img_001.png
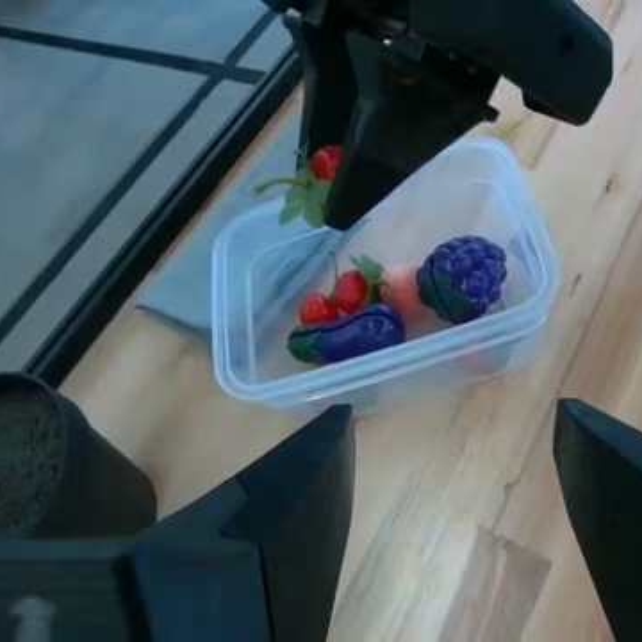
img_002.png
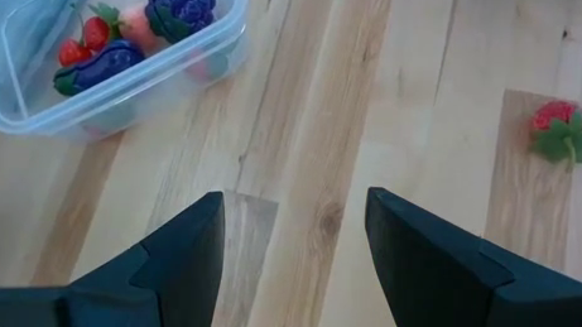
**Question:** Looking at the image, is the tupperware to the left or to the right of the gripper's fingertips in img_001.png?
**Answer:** right

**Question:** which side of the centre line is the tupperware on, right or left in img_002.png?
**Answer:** left

